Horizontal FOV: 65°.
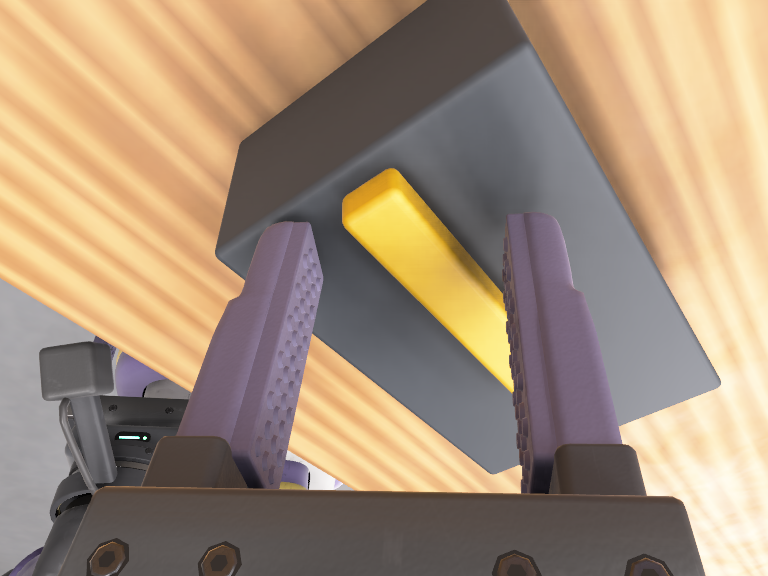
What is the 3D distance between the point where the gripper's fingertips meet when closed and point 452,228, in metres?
0.01

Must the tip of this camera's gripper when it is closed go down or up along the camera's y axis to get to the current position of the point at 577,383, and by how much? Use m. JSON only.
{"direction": "down", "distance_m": 0.023}

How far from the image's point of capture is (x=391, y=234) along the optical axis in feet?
0.40

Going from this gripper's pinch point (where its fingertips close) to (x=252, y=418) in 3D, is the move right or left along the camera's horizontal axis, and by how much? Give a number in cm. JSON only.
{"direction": "left", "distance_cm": 2.5}

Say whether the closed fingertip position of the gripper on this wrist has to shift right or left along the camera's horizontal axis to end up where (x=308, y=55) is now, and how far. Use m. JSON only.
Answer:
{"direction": "left", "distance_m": 0.025}

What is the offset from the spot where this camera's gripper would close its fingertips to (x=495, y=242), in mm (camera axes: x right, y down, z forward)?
(20, -2, 7)

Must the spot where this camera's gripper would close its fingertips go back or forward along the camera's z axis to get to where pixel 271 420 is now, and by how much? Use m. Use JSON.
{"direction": "back", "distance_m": 0.032}

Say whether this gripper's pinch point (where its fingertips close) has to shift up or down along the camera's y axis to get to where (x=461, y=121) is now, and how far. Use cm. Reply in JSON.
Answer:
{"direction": "up", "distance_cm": 2.3}

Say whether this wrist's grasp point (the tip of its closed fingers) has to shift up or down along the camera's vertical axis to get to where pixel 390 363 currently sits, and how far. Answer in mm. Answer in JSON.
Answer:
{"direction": "down", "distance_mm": 29}

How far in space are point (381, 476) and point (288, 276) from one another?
0.21 m

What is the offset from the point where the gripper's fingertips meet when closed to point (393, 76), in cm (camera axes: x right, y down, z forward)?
(-0.3, -3.7, 0.2)

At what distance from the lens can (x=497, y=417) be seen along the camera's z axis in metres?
0.19

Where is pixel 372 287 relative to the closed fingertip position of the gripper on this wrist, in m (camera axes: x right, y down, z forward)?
(-0.008, 0.009, 0.015)

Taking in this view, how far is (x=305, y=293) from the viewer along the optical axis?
0.398ft

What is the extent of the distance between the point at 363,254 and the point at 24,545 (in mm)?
2302

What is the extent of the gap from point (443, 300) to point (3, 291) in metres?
1.30

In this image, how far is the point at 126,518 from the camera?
0.07 m

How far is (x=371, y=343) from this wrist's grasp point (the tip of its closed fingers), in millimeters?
38

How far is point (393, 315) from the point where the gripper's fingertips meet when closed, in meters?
0.03

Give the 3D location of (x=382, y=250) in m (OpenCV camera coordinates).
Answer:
(0.000, -0.008, 0.124)
